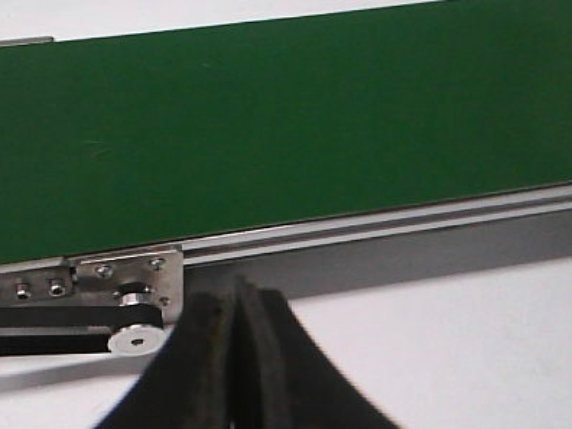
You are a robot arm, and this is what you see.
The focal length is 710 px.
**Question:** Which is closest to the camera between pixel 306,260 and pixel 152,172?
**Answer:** pixel 152,172

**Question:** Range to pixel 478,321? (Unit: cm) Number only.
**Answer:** 39.3

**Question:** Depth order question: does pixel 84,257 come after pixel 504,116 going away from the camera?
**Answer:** Nope.

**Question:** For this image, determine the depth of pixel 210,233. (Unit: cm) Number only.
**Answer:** 32.8

